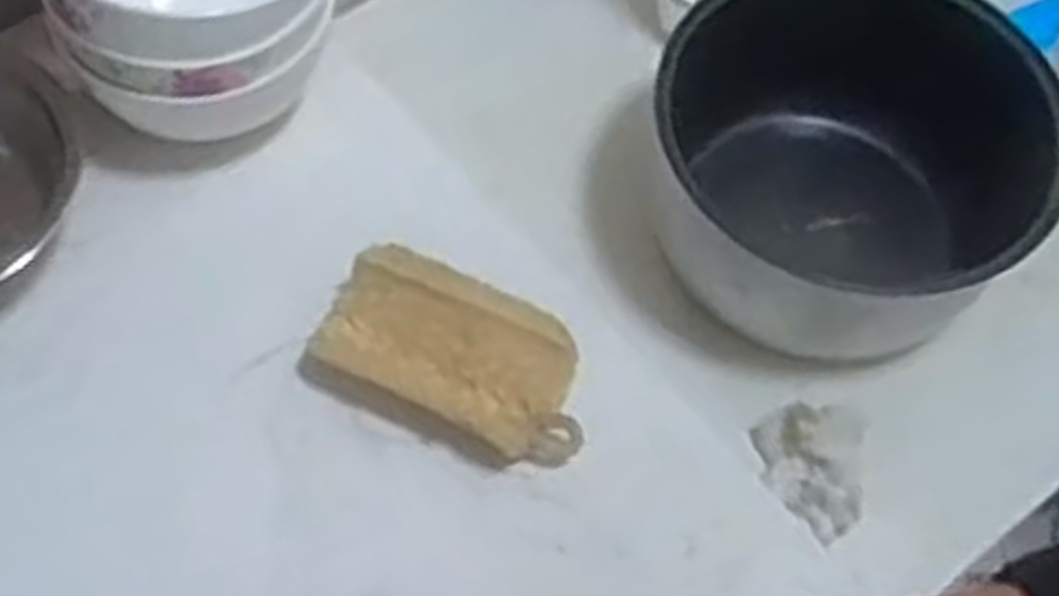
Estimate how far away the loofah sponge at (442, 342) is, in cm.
57.3
